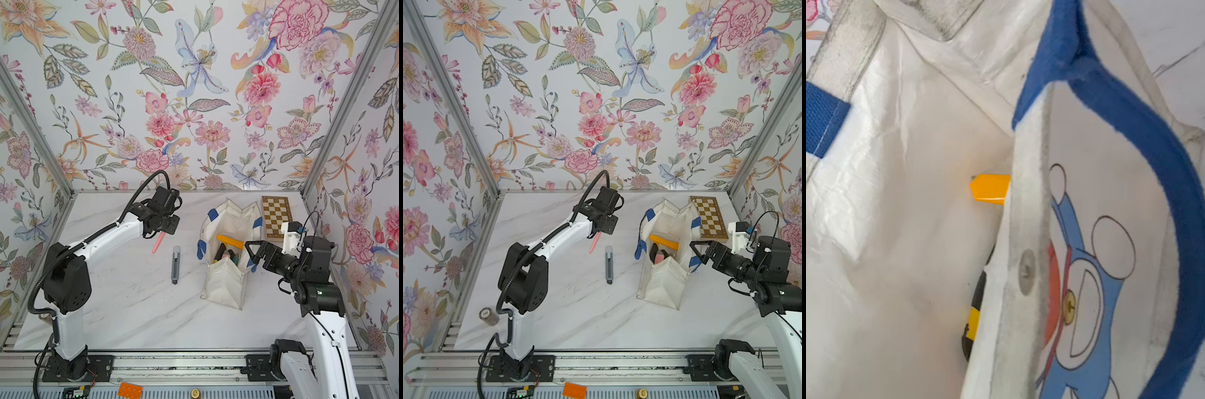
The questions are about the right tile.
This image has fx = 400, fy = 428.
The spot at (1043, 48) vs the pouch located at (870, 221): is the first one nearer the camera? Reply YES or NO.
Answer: YES
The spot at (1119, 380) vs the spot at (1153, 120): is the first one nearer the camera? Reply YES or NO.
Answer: NO
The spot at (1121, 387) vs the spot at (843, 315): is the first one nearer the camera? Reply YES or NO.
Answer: NO
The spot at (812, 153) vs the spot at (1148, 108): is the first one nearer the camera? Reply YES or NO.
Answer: NO
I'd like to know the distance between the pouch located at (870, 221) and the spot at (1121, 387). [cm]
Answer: 19.9
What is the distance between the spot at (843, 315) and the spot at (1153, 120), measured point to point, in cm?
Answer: 19.8
